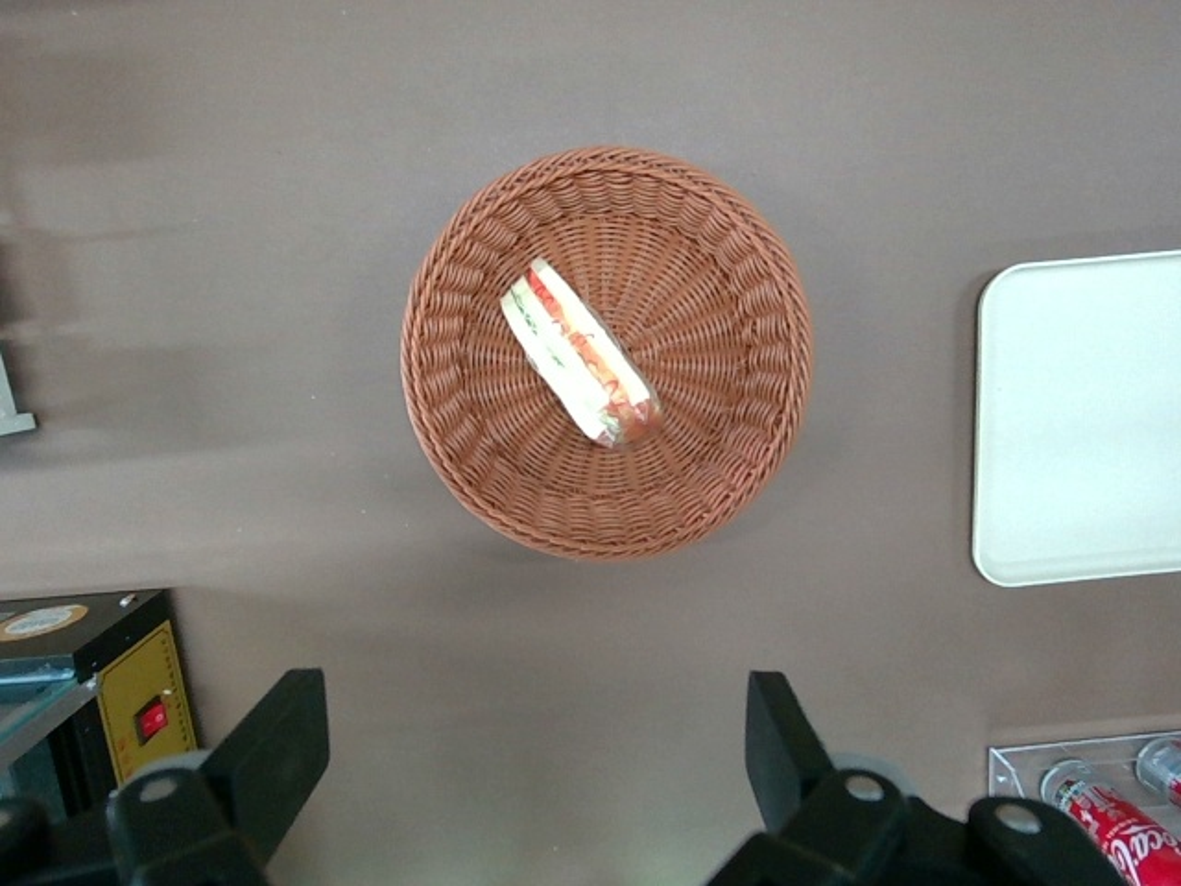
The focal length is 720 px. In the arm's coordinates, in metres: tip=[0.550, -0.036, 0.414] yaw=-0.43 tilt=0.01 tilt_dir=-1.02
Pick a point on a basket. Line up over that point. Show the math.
Basket: pixel (683, 268)
Going straight down, the gripper lands at: (570, 429)
Error right in the image ≈ 0.086 m
Error up in the image ≈ 0.122 m
Image right, in the arm's axes = (cos(yaw), sin(yaw)) = (cos(-0.43), sin(-0.43)) = (0.909, -0.417)
Image up, in the arm's axes = (-sin(yaw), cos(yaw)) = (0.417, 0.909)
Move = error right × image right + error up × image up = 0.086 × (0.909, -0.417) + 0.122 × (0.417, 0.909) = (0.129, 0.075) m
New position = tip + move = (0.550, -0.036) + (0.129, 0.075) = (0.679, 0.039) m
Distance to move = √(0.129² + 0.075²) = 0.149 m
Lined up to begin with (within 0.02 m)? 0.149 ≥ 0.02, so no
